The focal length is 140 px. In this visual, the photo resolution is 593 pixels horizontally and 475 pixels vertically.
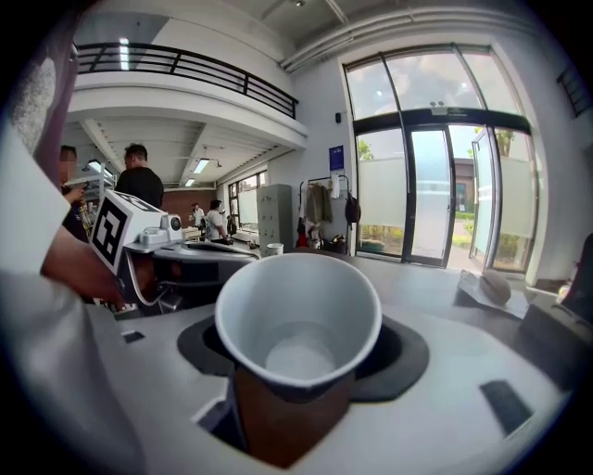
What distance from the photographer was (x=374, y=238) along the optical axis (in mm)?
2549

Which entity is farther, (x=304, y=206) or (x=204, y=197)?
(x=204, y=197)

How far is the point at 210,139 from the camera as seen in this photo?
2.456 meters

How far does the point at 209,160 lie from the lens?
11.871 feet

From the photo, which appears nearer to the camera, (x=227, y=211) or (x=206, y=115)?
(x=206, y=115)

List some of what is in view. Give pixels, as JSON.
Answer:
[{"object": "white paper cup", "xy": [298, 325]}]

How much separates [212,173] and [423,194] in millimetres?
6704

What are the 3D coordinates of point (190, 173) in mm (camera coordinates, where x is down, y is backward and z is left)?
(-2179, -4276, 4128)

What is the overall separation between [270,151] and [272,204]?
1590 mm

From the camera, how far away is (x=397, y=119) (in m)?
1.751

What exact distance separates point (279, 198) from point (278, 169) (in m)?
0.976

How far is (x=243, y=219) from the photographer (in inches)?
220.69

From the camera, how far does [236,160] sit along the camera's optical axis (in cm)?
395.9

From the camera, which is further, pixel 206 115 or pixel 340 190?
pixel 340 190

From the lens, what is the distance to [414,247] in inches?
80.88

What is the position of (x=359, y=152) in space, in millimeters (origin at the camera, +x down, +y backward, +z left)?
(-1556, -2412, -1202)

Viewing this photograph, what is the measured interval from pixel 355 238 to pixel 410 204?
120.6 centimetres

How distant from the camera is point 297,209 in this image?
3244 millimetres
